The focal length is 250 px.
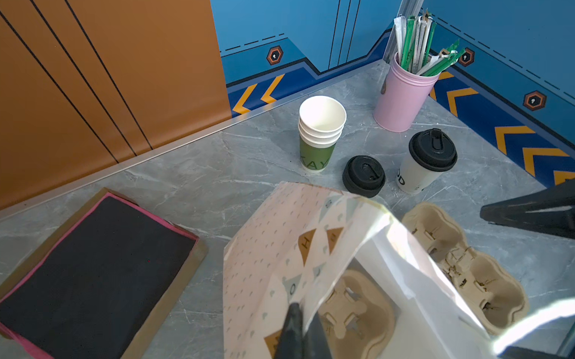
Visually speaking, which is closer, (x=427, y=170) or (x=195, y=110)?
(x=427, y=170)

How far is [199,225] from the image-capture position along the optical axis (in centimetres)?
49.2

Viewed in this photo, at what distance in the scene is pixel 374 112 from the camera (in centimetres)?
67.3

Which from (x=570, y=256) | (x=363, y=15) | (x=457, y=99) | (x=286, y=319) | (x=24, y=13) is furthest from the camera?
(x=457, y=99)

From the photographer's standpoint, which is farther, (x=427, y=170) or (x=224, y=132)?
(x=224, y=132)

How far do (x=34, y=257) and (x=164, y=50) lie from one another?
14.69 inches

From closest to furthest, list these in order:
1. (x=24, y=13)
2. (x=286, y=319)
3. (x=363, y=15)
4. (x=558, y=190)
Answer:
(x=286, y=319) < (x=558, y=190) < (x=24, y=13) < (x=363, y=15)

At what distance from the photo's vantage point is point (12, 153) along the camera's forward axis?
46.3 cm

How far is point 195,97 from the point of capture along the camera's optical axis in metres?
0.578

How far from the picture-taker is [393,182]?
0.560 meters

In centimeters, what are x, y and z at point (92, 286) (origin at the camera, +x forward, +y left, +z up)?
(39.4, 28.6, -14.7)

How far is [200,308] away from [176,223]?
0.154 metres

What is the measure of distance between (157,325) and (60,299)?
0.451ft

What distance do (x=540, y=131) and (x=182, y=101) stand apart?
86.8cm

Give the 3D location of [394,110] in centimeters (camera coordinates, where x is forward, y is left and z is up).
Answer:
(60.0, -26.6, 16.0)

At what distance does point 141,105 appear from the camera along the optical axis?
1.726 ft

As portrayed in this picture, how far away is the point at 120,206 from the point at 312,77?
56.4cm

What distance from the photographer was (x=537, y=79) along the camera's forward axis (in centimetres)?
54.9

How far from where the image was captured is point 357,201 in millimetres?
105

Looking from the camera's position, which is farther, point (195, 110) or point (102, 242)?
point (195, 110)

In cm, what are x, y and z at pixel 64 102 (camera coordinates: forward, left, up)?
(45.0, 37.7, 12.3)

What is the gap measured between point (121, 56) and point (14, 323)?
0.397m

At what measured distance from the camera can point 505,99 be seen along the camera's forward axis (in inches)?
24.41
